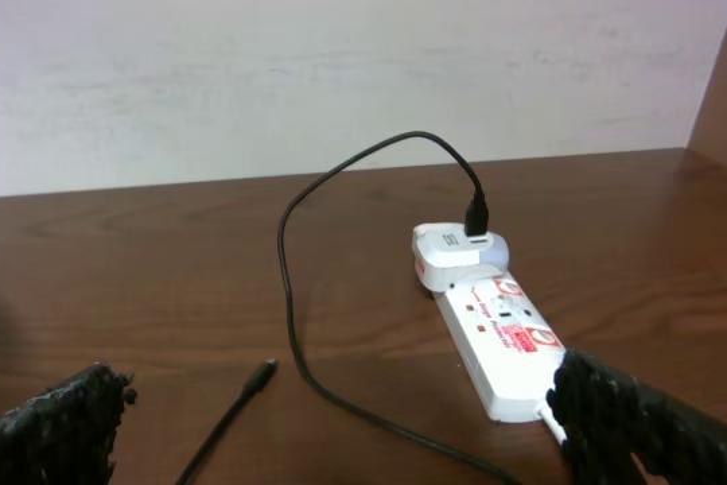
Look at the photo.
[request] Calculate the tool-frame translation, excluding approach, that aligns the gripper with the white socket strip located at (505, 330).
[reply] It's 12.5 cm right and 11.2 cm down in the gripper's frame.
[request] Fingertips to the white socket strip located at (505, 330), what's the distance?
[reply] Around 24.5 cm, I'd say.
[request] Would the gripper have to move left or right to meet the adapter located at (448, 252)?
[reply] Hmm, right.
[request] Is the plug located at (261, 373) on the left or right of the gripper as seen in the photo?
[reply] Left, judging by the image.
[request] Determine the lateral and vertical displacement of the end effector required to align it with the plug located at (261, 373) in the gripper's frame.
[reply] The sideways and vertical offset from the gripper's axis to the plug located at (261, 373) is 4.5 cm left and 14.1 cm down.
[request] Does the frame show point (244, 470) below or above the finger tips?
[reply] Point (244, 470) appears below the finger tips in the frame.
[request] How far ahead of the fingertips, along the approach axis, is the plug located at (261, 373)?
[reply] 16.8 cm more.
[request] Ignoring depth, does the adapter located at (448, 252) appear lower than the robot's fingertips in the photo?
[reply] No.
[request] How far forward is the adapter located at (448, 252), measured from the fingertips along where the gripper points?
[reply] That'd be 23.1 cm.
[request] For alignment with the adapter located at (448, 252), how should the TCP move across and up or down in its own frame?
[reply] To line the gripper up with the adapter located at (448, 252) in its own frame, it should move 9.4 cm right and 7.7 cm down.
